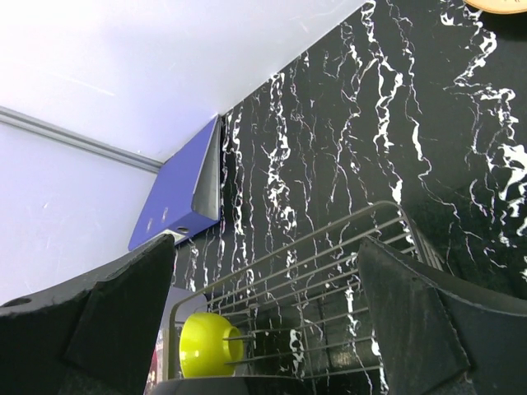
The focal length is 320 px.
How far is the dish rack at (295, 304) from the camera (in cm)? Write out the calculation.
Physical span ≈ 19.9 cm
Edges: (272, 253), (331, 375)
Span in pixels = sqrt((331 - 272)^2 + (375 - 253)^2) = 136 px
Depth = focal length * physical span / span in pixels = 320 * 19.9 / 136 = 46.8 cm
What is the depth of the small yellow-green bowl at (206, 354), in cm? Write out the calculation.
Physical span ≈ 9.4 cm
Edges: (179, 345), (242, 342)
Span in pixels = sqrt((242 - 179)^2 + (345 - 342)^2) = 63 px
Depth = focal length * physical span / span in pixels = 320 * 9.4 / 63 = 47.7 cm
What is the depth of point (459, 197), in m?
0.343
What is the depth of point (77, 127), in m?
0.834
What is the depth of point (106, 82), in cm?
68.8
